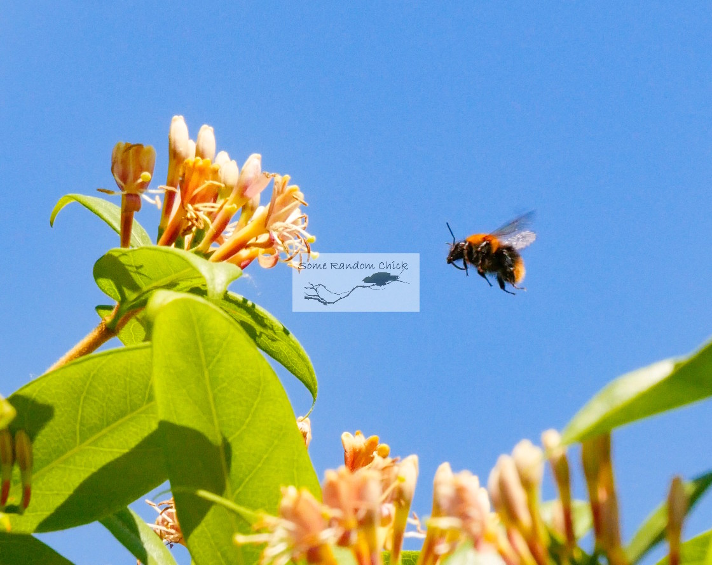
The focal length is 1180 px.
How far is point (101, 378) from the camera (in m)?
0.200
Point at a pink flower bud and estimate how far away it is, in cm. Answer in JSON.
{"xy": [529, 464], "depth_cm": 16.3}
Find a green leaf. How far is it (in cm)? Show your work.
Position in the image: (88, 439)
Edge pixels: (48, 530), (131, 346)
Apparent span = √((131 − 48)² + (530 − 346)²) = 202 px
True span ≈ 3.5 cm
Depth = focal length × true span ÷ apparent span = 1180 × 3.5 ÷ 202 = 20.4 cm
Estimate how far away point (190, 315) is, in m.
0.183
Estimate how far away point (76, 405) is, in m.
0.203
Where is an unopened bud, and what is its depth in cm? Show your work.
Position in the image: (513, 495)
Edge pixels: (502, 455), (526, 538)
Apparent span = √((526 − 502)² + (538 − 455)²) = 86 px
True span ≈ 1.2 cm
Depth = focal length × true span ÷ apparent span = 1180 × 1.2 ÷ 86 = 16.5 cm
